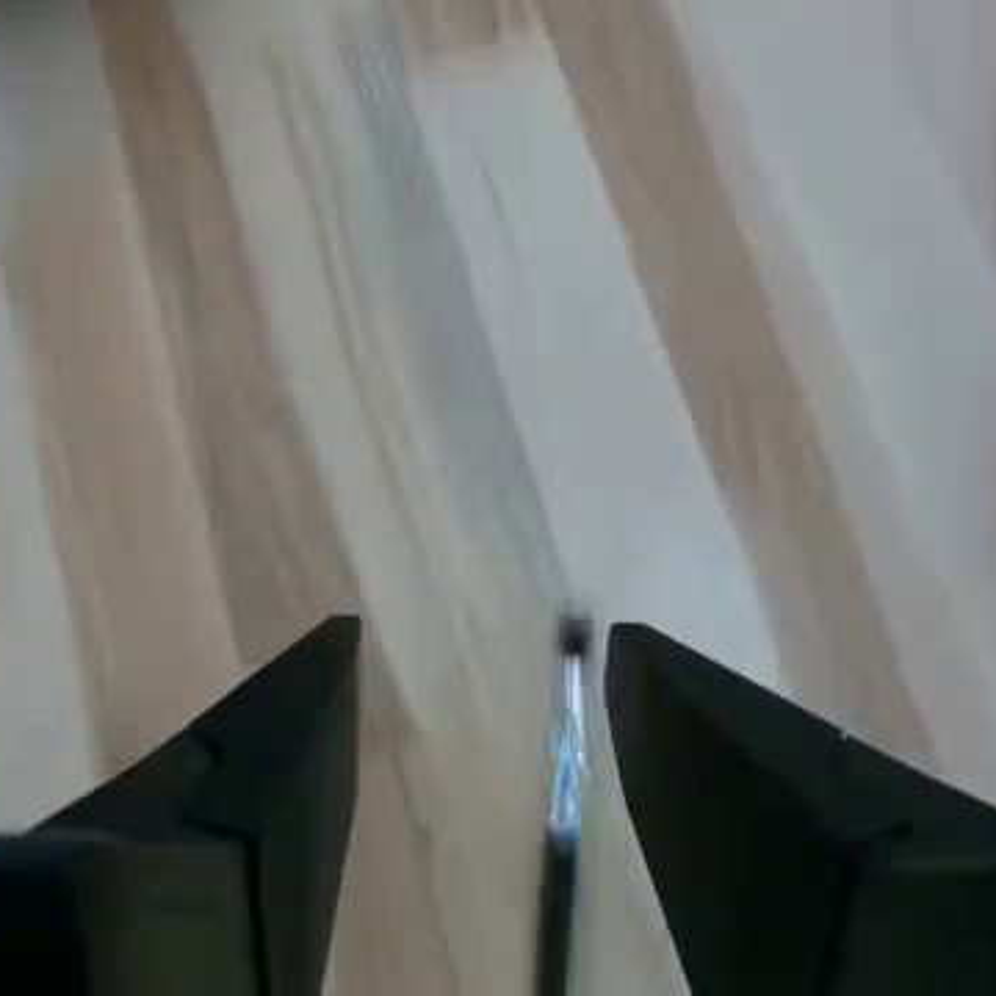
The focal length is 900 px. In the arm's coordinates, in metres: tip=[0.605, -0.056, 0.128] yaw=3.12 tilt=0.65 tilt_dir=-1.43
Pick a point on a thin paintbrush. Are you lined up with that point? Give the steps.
Thin paintbrush: pixel (565, 726)
Going straight down, the gripper lands at: (506, 708)
Offset right in the picture: about 0.014 m
Offset up in the picture: about -0.005 m
Picture right, in the arm's axes = (cos(yaw), sin(yaw)) = (cos(3.12), sin(3.12)) = (-1.000, 0.022)
Picture up, in the arm's axes = (-sin(yaw), cos(yaw)) = (-0.022, -1.000)
Move = offset right * picture right + offset up * picture up = 0.014 * (-1.000, 0.022) + (-0.005) * (-0.022, -1.000) = (-0.014, 0.005) m
Target = tip + move = (0.605, -0.056) + (-0.014, 0.005) = (0.591, -0.051) m
Length of the move = sqrt((-0.014)^2 + 0.005^2) = 0.015 m
Lined up (within 0.02 m)? 0.015 < 0.02, so yes
